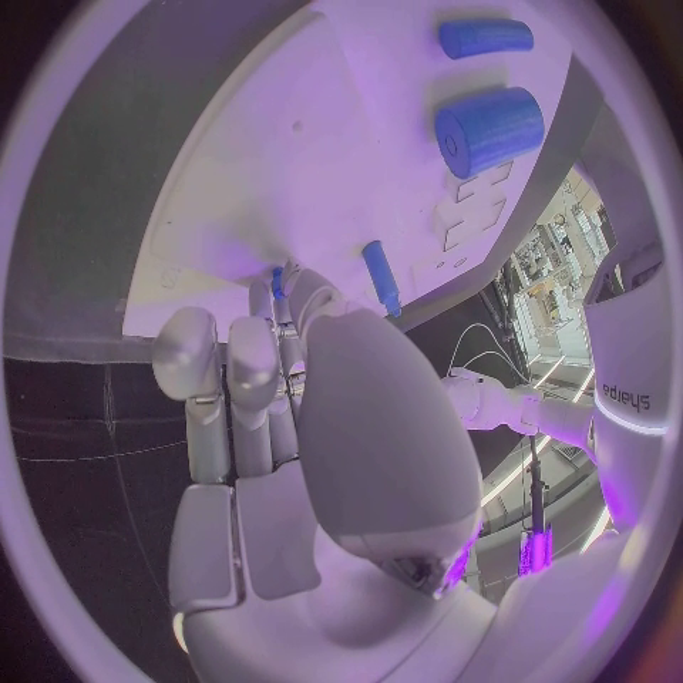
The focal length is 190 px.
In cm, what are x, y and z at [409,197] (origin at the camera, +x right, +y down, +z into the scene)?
(5.5, -8.5, 12.1)

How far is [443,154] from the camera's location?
82 millimetres

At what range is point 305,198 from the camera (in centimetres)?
9.9

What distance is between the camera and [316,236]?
13.1 cm

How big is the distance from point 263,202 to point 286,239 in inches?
1.27

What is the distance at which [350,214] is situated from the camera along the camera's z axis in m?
0.122

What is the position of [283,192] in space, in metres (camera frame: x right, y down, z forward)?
(-0.027, -0.064, 0.091)

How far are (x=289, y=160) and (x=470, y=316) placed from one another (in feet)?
2.748

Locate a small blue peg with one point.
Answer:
[278,282]

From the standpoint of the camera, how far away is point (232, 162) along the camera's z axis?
66 mm

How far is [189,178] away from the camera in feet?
0.200

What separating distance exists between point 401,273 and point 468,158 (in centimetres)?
17.0

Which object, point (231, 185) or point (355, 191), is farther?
point (355, 191)

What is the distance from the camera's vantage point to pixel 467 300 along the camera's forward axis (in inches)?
26.89

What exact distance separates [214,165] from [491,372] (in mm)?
926

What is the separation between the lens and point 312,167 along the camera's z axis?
8.3cm

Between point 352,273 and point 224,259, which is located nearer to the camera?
point 224,259
